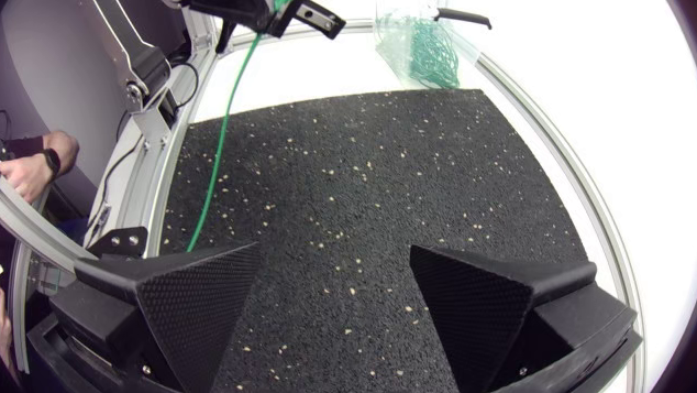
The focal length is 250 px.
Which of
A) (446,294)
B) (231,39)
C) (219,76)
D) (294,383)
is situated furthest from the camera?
(231,39)

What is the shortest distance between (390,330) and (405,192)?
164mm

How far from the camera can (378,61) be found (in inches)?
20.23

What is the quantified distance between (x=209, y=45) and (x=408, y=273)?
718 millimetres

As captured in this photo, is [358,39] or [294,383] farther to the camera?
[358,39]

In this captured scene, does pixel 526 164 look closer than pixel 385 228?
No

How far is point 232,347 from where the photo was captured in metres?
0.199

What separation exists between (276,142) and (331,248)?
0.589 ft

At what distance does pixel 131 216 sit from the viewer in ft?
0.817

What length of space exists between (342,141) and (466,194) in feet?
0.610

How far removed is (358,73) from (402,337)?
0.475 metres

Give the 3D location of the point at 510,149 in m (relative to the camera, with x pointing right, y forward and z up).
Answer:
(0.274, 0.352, 0.076)

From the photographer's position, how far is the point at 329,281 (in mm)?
244

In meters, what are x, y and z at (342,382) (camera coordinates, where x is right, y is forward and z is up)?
(-0.004, 0.187, -0.175)

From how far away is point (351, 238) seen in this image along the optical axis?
0.885 ft

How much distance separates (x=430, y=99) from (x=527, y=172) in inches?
8.40

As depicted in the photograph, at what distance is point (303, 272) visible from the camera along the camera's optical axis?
0.814 feet

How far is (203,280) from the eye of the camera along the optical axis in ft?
0.196

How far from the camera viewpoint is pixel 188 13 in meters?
0.428

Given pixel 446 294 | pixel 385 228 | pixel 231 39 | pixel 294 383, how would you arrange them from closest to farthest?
pixel 446 294
pixel 294 383
pixel 385 228
pixel 231 39

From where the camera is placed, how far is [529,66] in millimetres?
404

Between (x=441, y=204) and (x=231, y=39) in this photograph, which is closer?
(x=441, y=204)

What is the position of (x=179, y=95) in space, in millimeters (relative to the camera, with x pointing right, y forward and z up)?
(-346, 397, 205)
